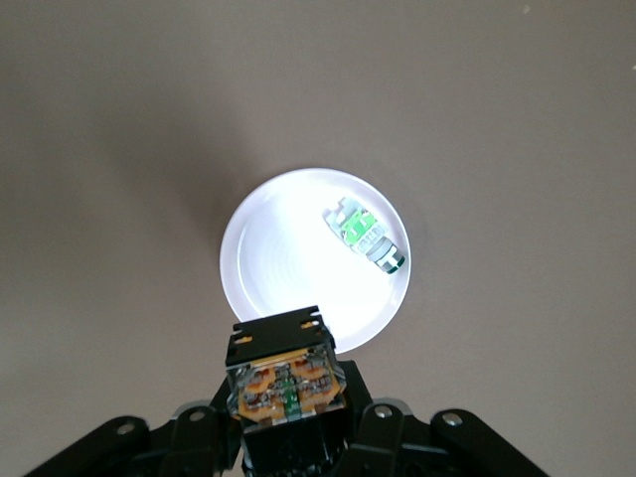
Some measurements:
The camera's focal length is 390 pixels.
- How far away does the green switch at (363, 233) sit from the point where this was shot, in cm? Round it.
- roughly 36 cm
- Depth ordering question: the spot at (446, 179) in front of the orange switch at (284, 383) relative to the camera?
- no
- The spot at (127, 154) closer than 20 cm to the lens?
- no
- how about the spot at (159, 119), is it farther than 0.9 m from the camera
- no
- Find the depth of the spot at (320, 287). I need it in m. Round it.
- roughly 0.39 m
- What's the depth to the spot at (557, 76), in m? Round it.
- roughly 0.38 m
